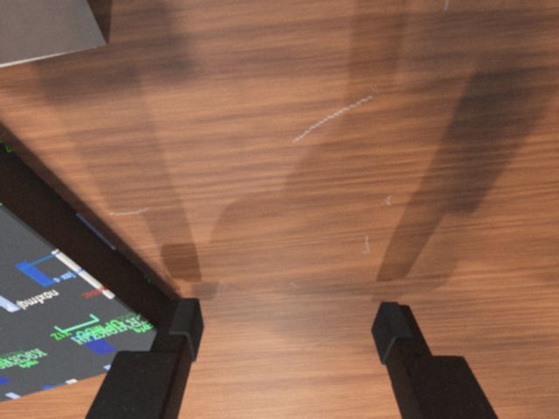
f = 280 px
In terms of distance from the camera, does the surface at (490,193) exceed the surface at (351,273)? No
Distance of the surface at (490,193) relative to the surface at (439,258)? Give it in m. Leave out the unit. 0.040
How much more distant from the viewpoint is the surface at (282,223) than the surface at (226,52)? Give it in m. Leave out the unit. 0.039
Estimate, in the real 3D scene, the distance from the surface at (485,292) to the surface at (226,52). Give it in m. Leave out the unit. 0.177
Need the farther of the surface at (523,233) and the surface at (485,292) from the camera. surface at (485,292)
